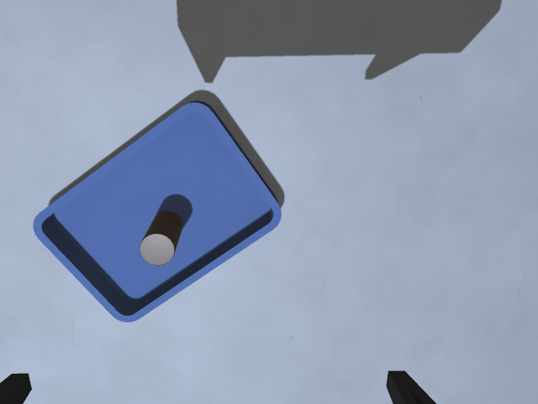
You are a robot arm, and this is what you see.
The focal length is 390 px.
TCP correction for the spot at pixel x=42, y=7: Left: 0.123 m; up: 0.110 m
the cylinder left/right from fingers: Left: 0.046 m
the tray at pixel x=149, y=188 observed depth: 0.290 m
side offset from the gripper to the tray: Left: 0.063 m
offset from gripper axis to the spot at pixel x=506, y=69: Right: 0.193 m; up: 0.072 m
